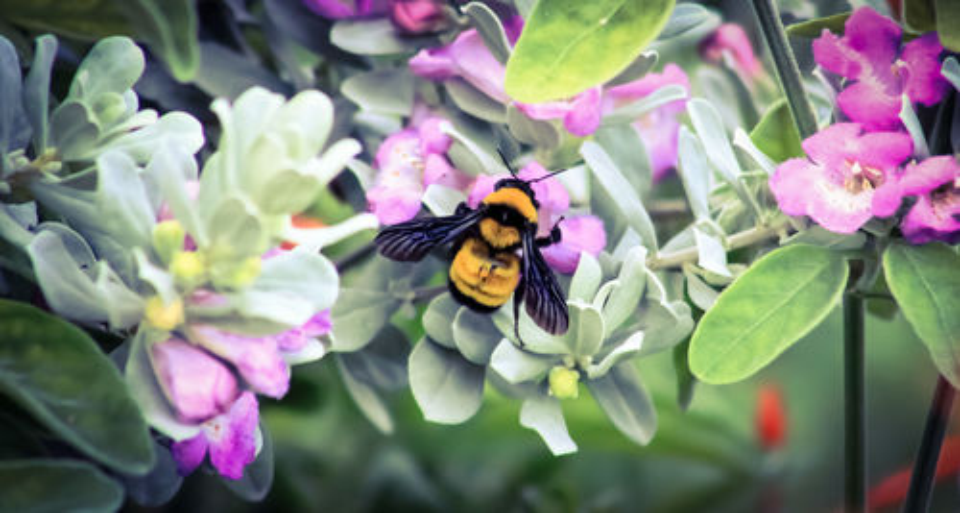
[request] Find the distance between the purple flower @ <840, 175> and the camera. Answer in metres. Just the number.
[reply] 0.254
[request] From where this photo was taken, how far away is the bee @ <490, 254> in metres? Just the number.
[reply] 0.277
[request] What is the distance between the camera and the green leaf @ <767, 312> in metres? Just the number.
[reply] 0.255
